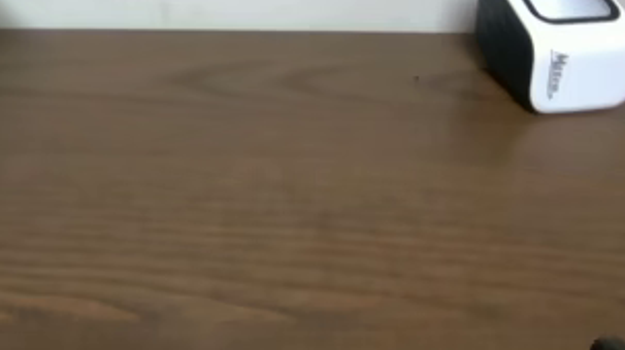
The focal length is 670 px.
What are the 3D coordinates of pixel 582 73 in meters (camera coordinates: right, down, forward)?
(0.196, -0.075, 0.506)

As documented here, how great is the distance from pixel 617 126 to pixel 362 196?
22.1 centimetres

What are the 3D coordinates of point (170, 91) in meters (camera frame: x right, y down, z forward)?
(-0.110, -0.065, 0.507)

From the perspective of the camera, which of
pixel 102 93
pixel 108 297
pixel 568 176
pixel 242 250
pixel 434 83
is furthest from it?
pixel 434 83

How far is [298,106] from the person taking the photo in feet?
1.647

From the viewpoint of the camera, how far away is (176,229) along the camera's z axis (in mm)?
377

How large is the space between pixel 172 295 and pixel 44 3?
34.7 centimetres

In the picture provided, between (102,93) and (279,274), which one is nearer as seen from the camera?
(279,274)

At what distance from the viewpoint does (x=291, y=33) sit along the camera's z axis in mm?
609

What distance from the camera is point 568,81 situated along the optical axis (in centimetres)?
50.7

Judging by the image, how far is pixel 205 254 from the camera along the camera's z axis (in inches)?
14.22

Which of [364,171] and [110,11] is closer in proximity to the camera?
[364,171]

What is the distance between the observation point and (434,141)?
1.562 ft

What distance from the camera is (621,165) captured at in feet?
1.530

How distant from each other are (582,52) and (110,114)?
34.2cm

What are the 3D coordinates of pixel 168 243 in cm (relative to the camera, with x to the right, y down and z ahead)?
(-8.0, 3.8, 36.5)

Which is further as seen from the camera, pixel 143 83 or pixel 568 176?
pixel 143 83

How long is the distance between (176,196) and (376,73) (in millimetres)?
228

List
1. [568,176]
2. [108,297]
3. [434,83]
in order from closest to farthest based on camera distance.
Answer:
1. [108,297]
2. [568,176]
3. [434,83]

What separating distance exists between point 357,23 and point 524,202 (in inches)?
9.78

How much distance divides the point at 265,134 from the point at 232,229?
0.341 feet

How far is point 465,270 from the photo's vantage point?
36.9 centimetres

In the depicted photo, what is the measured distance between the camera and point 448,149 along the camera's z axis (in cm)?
46.7
